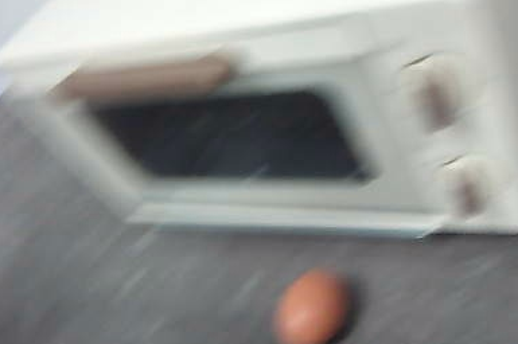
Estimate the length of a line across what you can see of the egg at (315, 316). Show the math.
True size ≈ 4.6 cm
Endpoints: (287, 288), (334, 335)
Size in the image = √((334 - 287)² + (335 - 288)²) = 66 px
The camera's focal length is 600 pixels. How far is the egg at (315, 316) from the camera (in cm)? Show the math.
Depth = focal length · true size / size in the image = 600 · 4.6 / 66 = 41.8 cm
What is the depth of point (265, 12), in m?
0.332
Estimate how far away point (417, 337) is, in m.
0.403
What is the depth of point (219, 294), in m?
0.492
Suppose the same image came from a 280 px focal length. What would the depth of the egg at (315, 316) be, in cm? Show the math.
Depth = focal length · true size / size in the image = 280 · 4.6 / 66 = 19.5 cm
